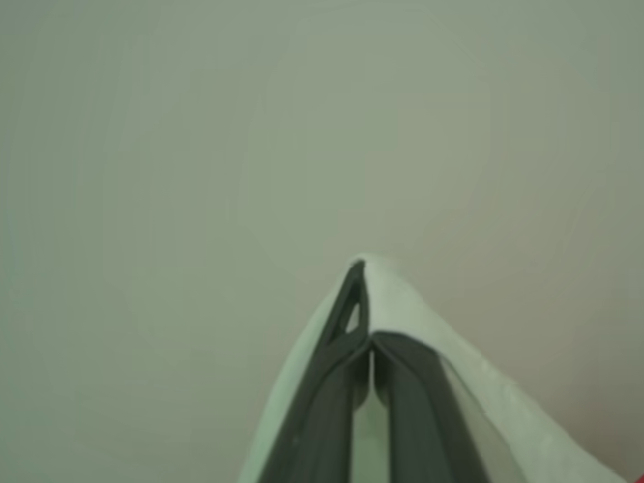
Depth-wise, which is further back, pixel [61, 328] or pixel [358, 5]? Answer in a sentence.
The farther one is pixel [358, 5].

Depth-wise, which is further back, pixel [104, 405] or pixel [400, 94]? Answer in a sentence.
The farther one is pixel [400, 94].

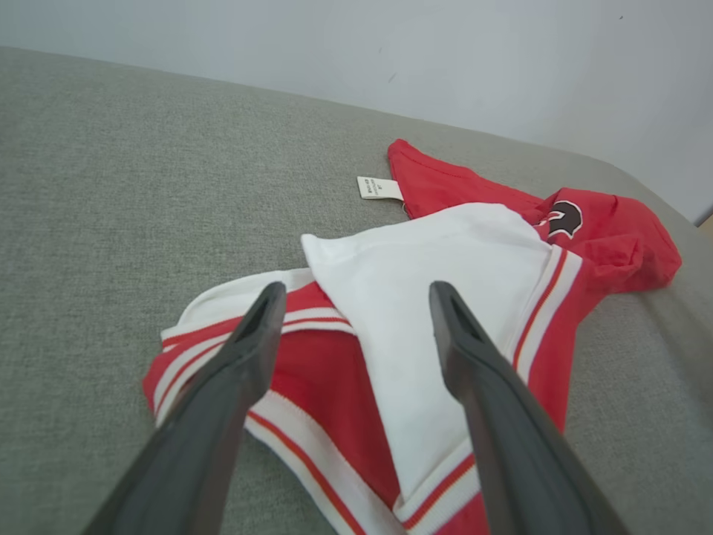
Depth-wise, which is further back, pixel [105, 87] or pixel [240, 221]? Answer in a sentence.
The farther one is pixel [105, 87].

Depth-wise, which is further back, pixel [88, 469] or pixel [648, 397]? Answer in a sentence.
The farther one is pixel [648, 397].

